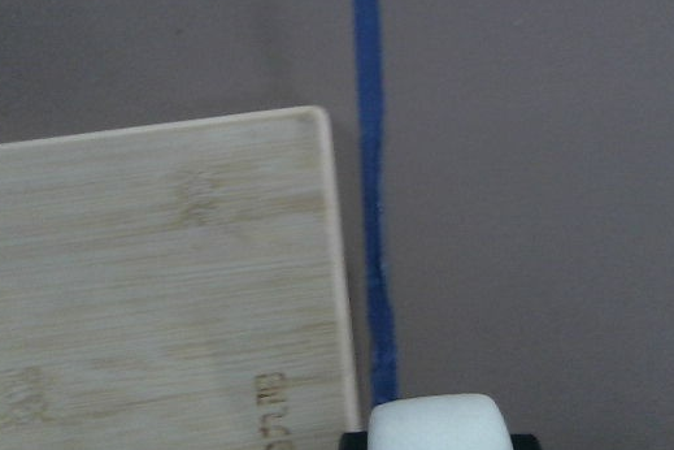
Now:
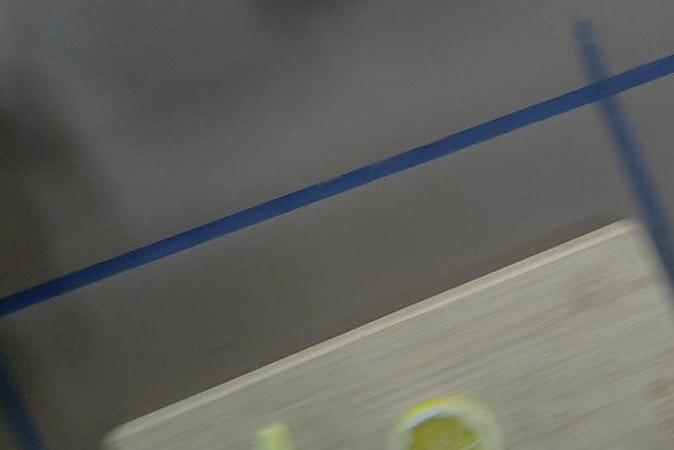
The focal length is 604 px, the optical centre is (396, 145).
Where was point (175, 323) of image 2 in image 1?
out of view
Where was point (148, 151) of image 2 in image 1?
out of view
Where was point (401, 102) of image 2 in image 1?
out of view
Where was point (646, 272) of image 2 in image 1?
[316, 190]
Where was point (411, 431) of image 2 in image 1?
out of view
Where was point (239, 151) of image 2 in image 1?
out of view
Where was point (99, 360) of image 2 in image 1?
out of view
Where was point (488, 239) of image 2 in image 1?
[96, 79]
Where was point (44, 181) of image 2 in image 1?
out of view
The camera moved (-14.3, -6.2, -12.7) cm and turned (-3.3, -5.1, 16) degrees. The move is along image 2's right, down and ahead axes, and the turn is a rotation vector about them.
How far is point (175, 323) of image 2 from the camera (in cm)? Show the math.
In image 1: out of view, so can't triangulate
Depth by eye ≈ 35.1 cm
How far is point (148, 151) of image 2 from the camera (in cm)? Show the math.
In image 1: out of view, so can't triangulate
Depth by eye ≈ 34.7 cm
